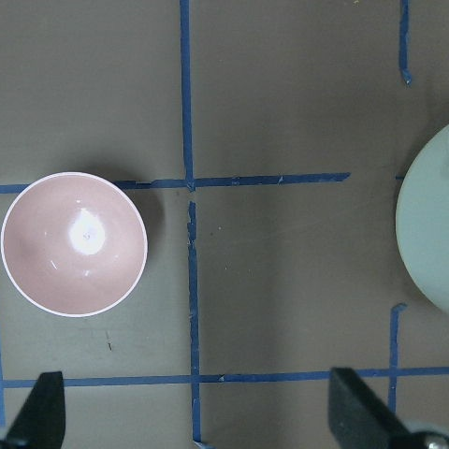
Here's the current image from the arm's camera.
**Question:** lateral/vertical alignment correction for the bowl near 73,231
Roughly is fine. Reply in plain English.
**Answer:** About 11 cm to the left and 1 cm up.

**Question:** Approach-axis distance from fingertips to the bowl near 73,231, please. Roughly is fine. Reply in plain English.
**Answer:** 34 cm or so.

